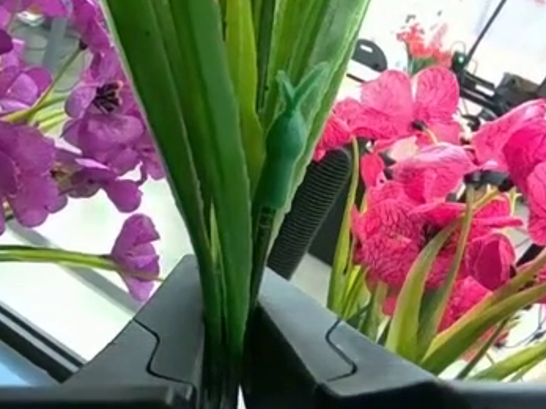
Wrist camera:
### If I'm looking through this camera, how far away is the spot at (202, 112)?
Roughly 70 mm from the viewpoint.

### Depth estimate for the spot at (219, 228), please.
About 78 mm.

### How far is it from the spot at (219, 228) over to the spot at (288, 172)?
Roughly 14 mm.

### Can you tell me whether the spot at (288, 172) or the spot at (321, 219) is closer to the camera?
The spot at (288, 172), I think.

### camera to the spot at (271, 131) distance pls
Close to 80 mm.

